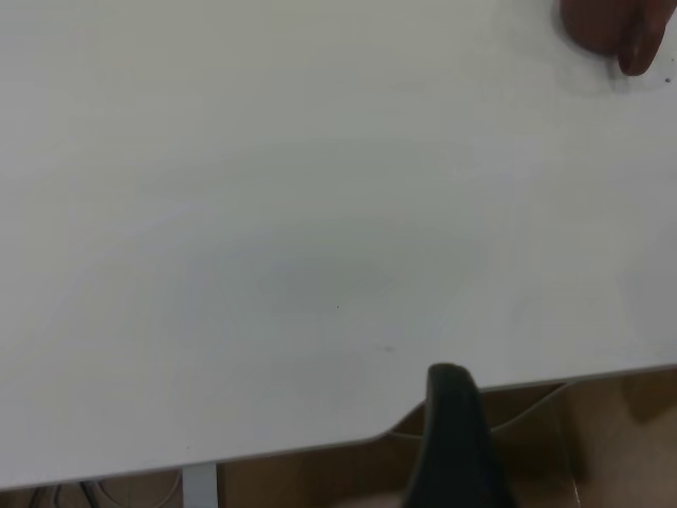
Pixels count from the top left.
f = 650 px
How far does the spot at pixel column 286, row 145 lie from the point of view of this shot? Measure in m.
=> About 0.509 m
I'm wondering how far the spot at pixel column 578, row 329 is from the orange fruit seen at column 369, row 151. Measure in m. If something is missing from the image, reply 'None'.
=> None
